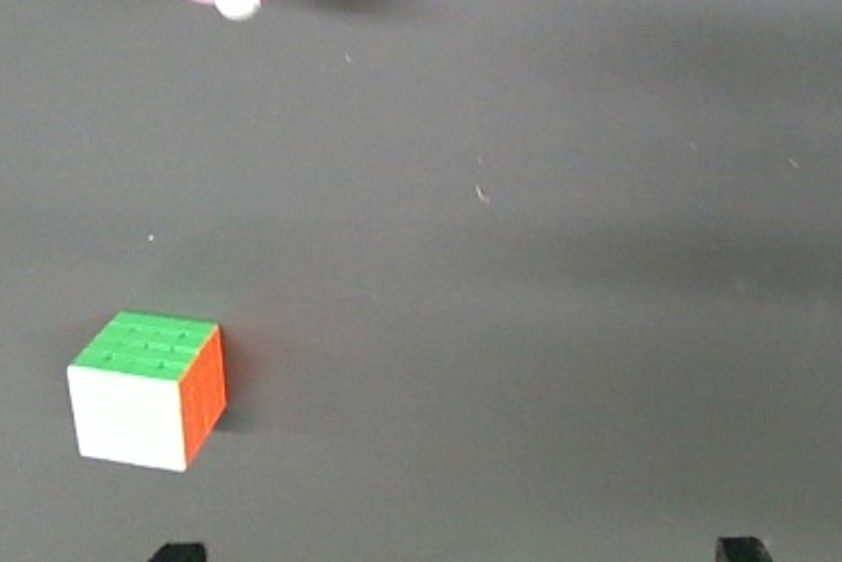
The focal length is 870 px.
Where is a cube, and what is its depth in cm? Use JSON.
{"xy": [147, 383], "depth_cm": 45.0}
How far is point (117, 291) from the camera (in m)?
0.493
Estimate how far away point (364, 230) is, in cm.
46.2
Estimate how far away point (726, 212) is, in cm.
44.0
